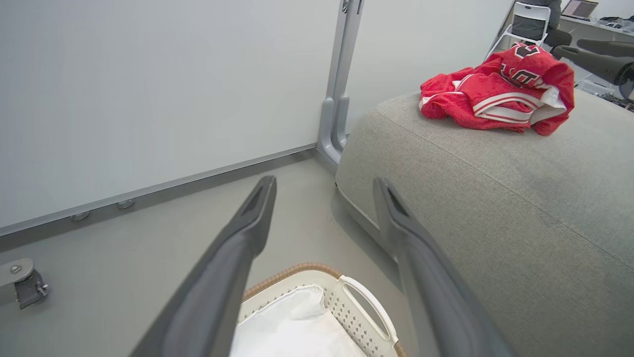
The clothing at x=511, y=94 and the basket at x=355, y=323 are 47 cm apart.
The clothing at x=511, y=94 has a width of 13 cm.
